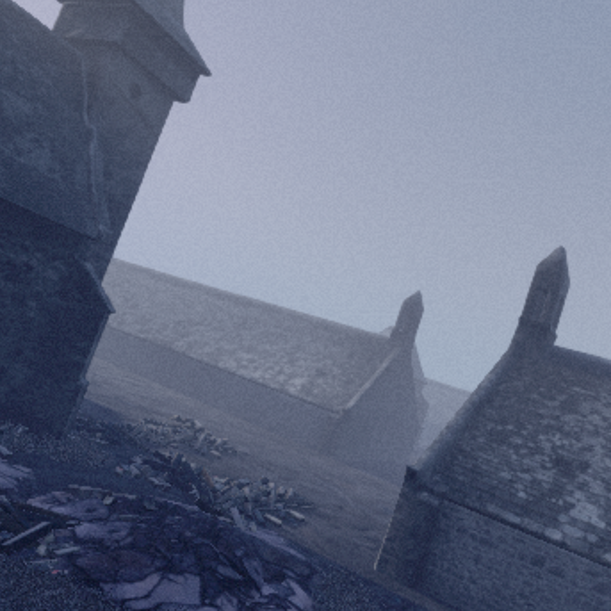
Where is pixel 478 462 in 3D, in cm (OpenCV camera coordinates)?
(555, 502, 1741)

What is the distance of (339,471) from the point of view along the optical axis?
32328 mm

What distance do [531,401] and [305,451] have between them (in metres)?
18.9

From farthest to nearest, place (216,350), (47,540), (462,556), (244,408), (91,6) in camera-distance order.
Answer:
1. (216,350)
2. (244,408)
3. (91,6)
4. (462,556)
5. (47,540)

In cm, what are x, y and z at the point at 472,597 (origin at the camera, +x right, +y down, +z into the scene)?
(483, 838, 1550)

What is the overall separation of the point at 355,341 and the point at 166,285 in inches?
845

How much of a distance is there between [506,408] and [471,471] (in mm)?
3293

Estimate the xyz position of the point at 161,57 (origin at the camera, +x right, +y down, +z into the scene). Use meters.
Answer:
(-5.33, -9.39, 23.02)

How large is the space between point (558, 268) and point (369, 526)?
12825 mm

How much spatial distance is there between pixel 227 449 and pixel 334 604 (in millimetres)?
15245

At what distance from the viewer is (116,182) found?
2321cm

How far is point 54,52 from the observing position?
69.9ft

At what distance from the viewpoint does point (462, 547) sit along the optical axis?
52.5 ft

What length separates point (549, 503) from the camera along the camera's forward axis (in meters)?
15.7

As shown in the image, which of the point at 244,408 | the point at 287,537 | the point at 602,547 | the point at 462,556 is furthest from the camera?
the point at 244,408

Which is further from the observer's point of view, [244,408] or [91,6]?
[244,408]

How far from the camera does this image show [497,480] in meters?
16.7

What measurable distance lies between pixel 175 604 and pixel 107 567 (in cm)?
185

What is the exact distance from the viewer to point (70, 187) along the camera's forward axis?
19899mm

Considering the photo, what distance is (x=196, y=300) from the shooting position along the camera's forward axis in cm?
5319

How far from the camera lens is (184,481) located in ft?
63.9

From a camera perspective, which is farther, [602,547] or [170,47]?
[170,47]

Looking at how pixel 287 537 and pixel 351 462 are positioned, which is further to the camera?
pixel 351 462
